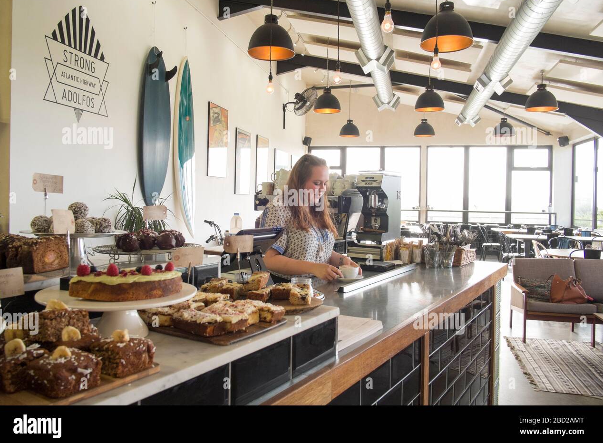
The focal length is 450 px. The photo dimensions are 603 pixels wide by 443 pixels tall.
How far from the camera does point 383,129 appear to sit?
41.5 feet

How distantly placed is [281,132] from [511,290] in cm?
654

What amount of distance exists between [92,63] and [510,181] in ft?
36.5

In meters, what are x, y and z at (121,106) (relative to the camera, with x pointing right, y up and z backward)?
(-1.85, 1.19, -4.60)

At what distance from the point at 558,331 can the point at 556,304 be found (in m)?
1.07

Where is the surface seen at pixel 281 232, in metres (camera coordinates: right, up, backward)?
(-0.12, -0.06, -2.58)

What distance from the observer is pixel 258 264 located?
6.36 feet

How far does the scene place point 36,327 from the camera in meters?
0.94

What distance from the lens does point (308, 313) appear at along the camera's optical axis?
1277mm

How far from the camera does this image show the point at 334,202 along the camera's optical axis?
154 inches

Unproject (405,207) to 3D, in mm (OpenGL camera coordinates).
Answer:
(2928, 382, -12667)

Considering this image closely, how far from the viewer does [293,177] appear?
279 centimetres

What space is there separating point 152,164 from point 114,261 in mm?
3125

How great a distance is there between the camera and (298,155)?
12.1m

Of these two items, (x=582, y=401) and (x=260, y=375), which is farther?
(x=582, y=401)

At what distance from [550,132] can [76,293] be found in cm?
1295

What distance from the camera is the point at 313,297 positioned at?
138 cm

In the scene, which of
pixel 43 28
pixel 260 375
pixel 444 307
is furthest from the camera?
pixel 43 28

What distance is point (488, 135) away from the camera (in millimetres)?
12043

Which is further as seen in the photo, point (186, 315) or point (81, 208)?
point (81, 208)

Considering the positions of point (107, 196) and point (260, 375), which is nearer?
point (260, 375)

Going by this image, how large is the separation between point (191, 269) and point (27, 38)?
2676 millimetres

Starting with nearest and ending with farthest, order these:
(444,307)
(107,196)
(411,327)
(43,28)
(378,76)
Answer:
(411,327) < (444,307) < (43,28) < (107,196) < (378,76)
